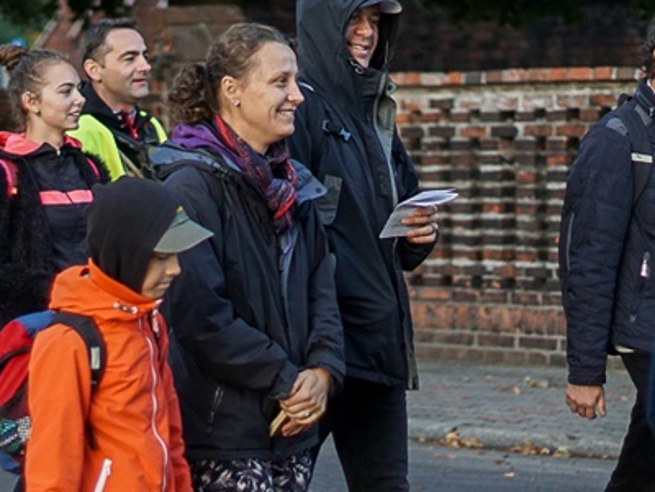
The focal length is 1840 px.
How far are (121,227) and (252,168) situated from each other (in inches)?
25.9

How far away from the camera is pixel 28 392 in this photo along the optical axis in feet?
14.0

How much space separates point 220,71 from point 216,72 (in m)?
0.01

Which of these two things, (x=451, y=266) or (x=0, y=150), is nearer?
(x=0, y=150)

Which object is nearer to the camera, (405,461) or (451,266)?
(405,461)

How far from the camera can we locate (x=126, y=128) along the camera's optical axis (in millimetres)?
7158

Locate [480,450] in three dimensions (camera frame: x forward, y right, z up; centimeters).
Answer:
(1003, 83, -110)

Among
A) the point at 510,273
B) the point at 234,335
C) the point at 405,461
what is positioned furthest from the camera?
the point at 510,273

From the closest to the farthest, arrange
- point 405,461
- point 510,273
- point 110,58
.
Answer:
point 405,461, point 110,58, point 510,273

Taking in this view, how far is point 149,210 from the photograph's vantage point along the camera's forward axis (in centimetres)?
421

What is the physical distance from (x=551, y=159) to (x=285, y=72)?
7.80m

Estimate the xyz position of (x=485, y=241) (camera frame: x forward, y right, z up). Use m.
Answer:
(12.80, 1.09, 0.03)

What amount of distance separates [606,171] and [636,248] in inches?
10.0

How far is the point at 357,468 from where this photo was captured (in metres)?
5.49

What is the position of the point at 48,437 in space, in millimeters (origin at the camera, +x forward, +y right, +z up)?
(4102, -623, -426)

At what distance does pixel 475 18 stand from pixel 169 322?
497 inches

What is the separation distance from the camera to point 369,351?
533cm

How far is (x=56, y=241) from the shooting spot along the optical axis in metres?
6.33

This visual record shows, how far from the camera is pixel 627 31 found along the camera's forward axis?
2141 centimetres

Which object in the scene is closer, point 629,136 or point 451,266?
point 629,136

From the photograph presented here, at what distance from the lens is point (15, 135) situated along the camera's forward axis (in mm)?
6450

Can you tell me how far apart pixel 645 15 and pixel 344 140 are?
9883mm

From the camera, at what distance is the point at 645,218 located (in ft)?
18.8
